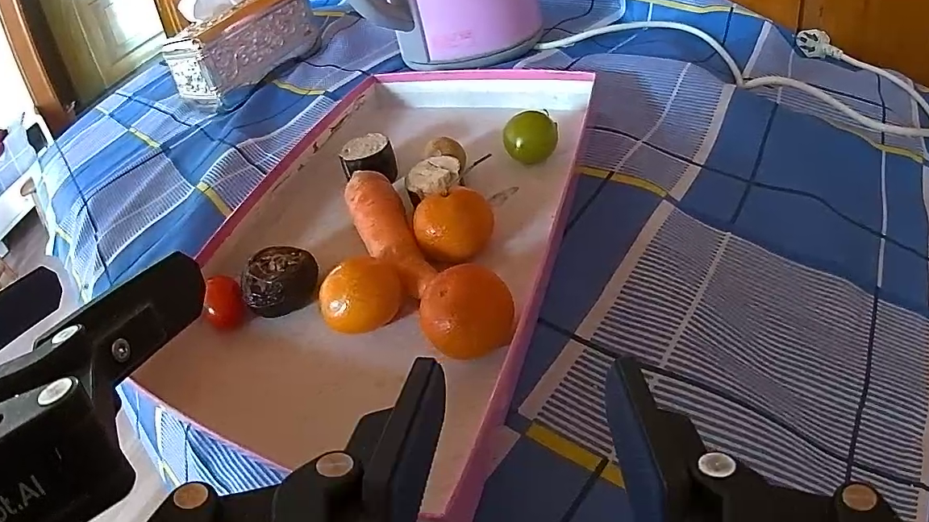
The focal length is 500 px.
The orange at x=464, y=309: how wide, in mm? 38
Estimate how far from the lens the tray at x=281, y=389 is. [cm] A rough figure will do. 20
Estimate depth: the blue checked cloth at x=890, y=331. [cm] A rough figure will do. 20
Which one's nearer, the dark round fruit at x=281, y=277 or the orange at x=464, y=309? orange
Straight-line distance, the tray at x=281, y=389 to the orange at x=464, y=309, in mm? 98
